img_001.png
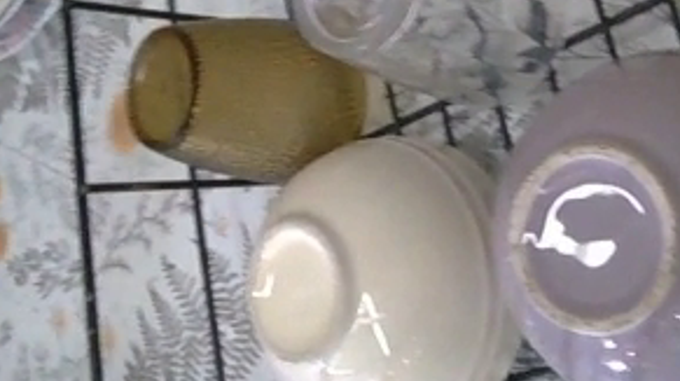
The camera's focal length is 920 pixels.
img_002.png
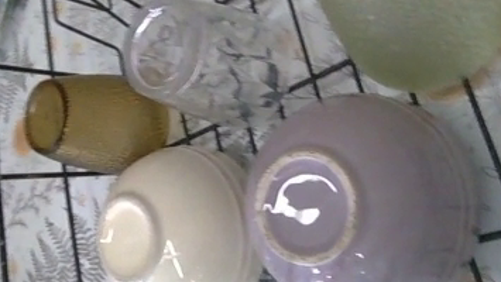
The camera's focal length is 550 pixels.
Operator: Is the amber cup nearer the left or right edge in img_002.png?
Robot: left
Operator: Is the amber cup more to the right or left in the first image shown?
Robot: left
